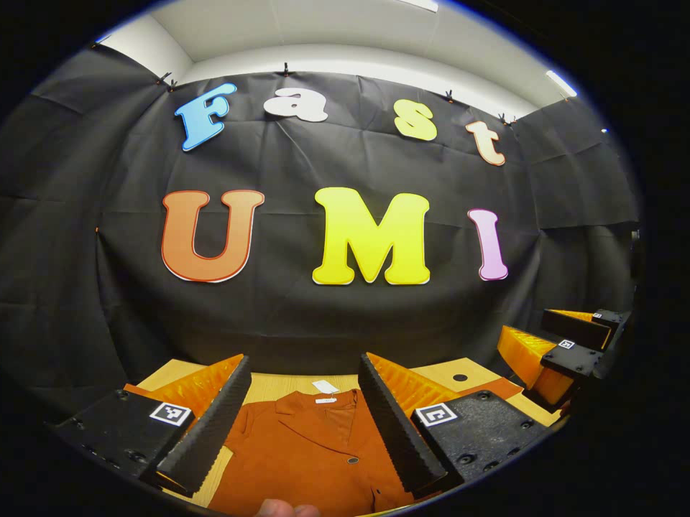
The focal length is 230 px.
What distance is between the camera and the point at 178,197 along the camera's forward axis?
541mm

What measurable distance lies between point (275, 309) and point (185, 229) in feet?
1.221

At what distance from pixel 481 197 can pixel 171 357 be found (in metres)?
1.300

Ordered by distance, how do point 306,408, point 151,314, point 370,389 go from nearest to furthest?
point 370,389, point 306,408, point 151,314

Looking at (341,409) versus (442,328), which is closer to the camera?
(341,409)

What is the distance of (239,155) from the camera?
0.599m

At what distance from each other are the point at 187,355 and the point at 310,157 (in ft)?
2.722

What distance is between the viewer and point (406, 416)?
0.069m

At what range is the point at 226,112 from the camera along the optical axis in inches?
22.95

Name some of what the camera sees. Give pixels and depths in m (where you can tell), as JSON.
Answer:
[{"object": "wooden table", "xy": [284, 386], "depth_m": 0.553}, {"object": "white tag", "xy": [325, 387], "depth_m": 0.575}, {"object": "garment", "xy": [305, 452]}]

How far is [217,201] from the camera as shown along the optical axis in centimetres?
57.4

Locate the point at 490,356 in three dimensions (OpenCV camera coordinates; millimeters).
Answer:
(645, 461, 756)

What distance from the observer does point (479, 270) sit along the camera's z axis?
70.6 centimetres

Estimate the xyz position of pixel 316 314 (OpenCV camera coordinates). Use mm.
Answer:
(-75, 173, 606)

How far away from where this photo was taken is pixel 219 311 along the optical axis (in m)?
0.552

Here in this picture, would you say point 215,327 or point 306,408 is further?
point 215,327

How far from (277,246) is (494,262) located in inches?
29.45

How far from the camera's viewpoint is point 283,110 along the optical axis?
63.5cm
